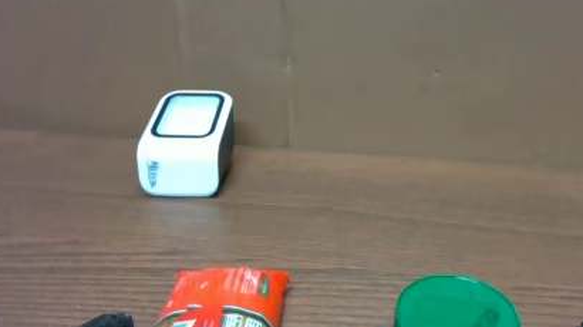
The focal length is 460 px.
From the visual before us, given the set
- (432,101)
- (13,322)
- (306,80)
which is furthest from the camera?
(306,80)

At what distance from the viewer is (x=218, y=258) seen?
0.429 m

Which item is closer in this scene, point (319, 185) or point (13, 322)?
point (13, 322)

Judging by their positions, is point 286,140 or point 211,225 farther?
point 286,140

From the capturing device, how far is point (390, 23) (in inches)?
21.73

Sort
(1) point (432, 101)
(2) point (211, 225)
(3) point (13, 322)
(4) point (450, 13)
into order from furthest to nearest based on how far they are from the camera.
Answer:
1. (1) point (432, 101)
2. (4) point (450, 13)
3. (2) point (211, 225)
4. (3) point (13, 322)

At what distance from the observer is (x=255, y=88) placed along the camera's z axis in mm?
636

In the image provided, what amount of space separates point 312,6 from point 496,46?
229 millimetres

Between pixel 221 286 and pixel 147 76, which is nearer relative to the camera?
pixel 221 286

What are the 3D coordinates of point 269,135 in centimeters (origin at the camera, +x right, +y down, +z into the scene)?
(-2.8, -3.9, 65.9)

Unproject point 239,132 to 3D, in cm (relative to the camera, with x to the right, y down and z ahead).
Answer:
(-7.1, -4.3, 66.9)

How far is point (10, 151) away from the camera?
0.682 meters

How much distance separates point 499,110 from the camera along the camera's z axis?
1.816 feet

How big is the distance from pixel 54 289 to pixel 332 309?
0.749ft

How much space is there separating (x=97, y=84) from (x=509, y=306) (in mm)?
642

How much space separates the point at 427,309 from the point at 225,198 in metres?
0.330

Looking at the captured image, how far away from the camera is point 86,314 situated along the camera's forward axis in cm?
37.2

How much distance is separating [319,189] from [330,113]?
13.0 centimetres

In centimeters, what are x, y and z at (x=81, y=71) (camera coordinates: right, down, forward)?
(-29.5, -13.1, 70.2)

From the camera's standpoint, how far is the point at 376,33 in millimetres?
562

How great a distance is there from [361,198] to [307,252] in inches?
4.49

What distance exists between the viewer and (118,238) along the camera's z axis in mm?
468

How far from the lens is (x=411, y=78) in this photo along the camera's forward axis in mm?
570
